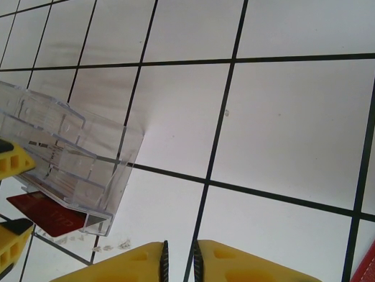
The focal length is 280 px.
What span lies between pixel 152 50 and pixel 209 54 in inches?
2.61

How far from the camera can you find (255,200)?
19.9 cm

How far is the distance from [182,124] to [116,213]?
0.102 meters

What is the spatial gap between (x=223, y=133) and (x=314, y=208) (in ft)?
0.272

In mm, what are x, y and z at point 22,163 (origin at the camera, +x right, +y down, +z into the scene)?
(-125, 17, 207)

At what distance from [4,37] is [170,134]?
1.275 feet

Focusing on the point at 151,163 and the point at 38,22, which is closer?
the point at 151,163

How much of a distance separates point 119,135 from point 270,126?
14.4 cm

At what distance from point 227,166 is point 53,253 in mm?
207

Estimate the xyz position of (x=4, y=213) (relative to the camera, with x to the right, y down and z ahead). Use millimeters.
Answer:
(-233, 93, 345)

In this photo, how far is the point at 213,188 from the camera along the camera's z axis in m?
0.216

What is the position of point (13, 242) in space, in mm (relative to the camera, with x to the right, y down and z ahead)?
(-134, 78, 208)

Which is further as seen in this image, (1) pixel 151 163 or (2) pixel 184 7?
(2) pixel 184 7

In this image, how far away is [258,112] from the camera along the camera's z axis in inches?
8.40

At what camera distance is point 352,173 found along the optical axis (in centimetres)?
17.5

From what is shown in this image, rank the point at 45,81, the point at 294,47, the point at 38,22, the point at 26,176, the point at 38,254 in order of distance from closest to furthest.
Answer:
the point at 294,47 < the point at 26,176 < the point at 38,254 < the point at 45,81 < the point at 38,22

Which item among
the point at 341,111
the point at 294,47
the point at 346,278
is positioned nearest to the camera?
the point at 346,278

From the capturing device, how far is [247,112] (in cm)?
21.8

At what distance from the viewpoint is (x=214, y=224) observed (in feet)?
0.687

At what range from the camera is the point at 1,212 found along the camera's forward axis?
0.349 meters

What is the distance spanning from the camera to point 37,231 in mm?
305

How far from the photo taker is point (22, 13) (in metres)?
0.443

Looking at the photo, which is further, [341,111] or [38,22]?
[38,22]
